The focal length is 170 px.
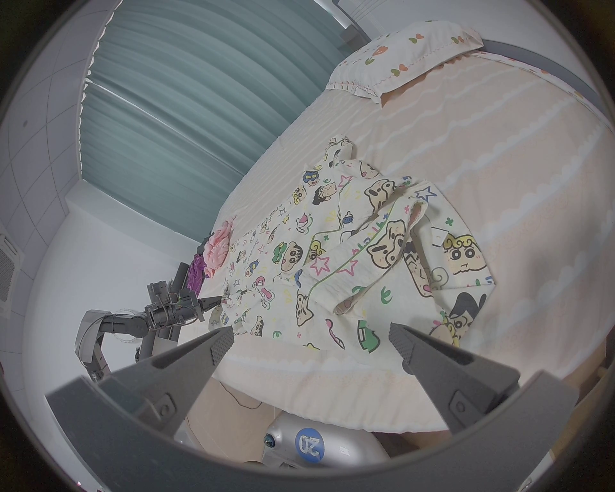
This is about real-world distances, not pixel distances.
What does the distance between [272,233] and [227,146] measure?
155.8cm

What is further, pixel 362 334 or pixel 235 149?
pixel 235 149

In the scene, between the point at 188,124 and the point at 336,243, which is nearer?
the point at 336,243

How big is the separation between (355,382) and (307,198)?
324mm

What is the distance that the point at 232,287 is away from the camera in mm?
467

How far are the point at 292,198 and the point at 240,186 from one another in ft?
3.82

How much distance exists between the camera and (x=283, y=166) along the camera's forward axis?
0.62m

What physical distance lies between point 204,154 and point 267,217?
162.0 cm

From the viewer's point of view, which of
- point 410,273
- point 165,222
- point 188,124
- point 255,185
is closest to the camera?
point 410,273

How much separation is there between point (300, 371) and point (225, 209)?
4.720 ft

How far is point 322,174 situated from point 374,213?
18.1cm

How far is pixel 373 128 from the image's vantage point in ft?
0.95

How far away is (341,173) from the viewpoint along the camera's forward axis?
24.4 cm

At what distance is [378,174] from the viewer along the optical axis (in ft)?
0.72

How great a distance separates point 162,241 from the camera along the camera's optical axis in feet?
7.13

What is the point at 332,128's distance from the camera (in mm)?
442

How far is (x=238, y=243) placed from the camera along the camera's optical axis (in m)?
0.56

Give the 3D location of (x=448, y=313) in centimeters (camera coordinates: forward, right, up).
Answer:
(9.7, 10.8, -5.1)

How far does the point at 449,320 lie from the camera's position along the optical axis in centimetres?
9.1

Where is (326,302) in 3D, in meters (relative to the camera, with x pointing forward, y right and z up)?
(0.160, 0.019, -0.056)

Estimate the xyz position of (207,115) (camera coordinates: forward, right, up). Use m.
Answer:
(1.127, -0.917, 1.199)

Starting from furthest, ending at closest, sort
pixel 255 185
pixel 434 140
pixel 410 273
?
pixel 255 185 > pixel 434 140 > pixel 410 273

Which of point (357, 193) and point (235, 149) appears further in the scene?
point (235, 149)
